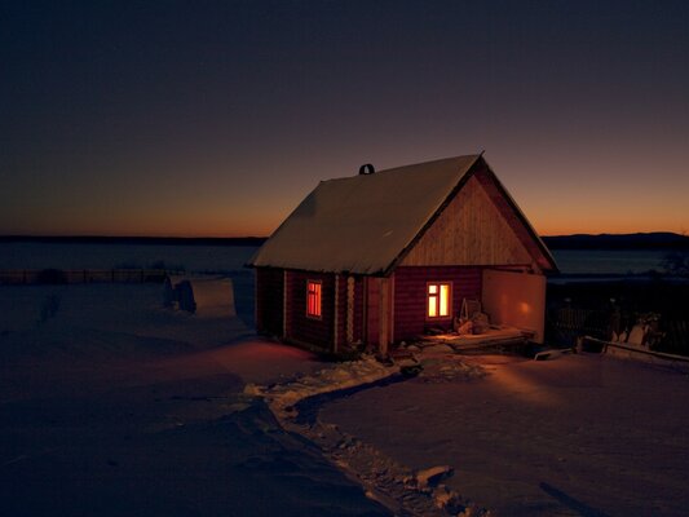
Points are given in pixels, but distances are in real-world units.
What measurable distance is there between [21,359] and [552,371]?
15.2 m

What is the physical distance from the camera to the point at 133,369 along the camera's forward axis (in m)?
15.5

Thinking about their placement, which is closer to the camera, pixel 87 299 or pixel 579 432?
pixel 579 432

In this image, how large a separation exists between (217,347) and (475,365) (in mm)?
9059

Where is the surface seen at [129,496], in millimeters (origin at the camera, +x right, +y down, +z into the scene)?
(-2429, 2700, 6387)

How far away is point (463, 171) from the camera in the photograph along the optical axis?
1571 cm

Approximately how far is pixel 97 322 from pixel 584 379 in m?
22.1

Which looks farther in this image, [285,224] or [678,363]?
[285,224]

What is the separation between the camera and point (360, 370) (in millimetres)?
14281

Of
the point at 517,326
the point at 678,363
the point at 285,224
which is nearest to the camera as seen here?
the point at 678,363

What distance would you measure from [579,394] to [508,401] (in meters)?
1.82

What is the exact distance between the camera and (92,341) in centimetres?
2003

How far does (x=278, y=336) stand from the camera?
20046 mm

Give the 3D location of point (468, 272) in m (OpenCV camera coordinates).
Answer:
(4.23, 0.46, 19.41)

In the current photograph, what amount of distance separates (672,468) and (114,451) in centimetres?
794

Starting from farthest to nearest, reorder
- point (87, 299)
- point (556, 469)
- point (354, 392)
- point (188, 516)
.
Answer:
1. point (87, 299)
2. point (354, 392)
3. point (556, 469)
4. point (188, 516)

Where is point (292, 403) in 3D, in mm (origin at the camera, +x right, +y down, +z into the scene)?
(-1049, 2950, 11494)

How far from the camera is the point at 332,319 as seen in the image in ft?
55.4

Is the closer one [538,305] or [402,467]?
[402,467]

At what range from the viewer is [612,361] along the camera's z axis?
16491 mm

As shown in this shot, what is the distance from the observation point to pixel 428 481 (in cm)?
752

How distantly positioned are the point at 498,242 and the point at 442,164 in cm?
291

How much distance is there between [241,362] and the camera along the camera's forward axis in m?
16.1
